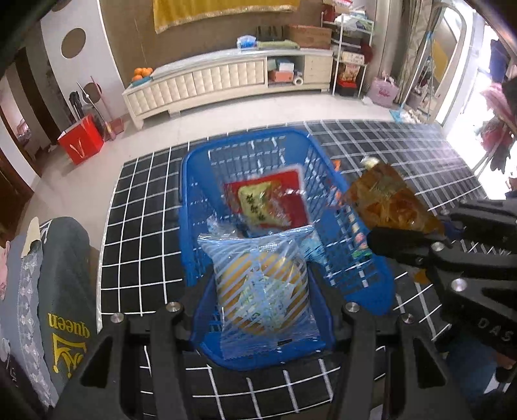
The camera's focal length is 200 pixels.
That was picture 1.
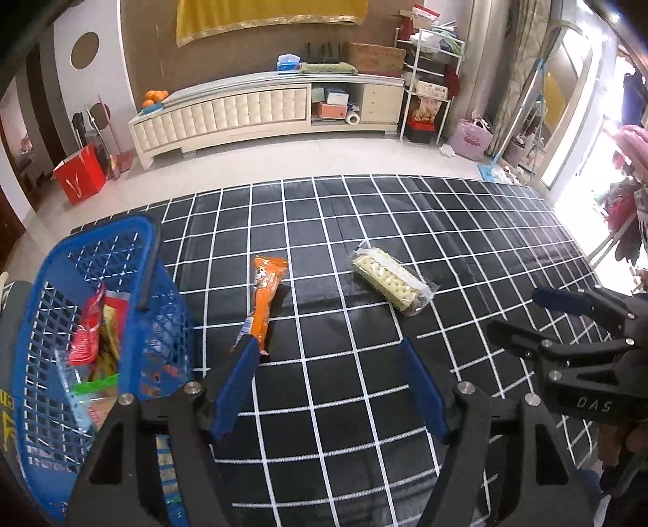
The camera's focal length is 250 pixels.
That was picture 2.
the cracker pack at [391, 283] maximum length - 9.9 cm
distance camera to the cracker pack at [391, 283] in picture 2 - 25.5 cm
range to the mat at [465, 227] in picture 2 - 33.8 cm
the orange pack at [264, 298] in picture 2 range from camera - 22.5 cm
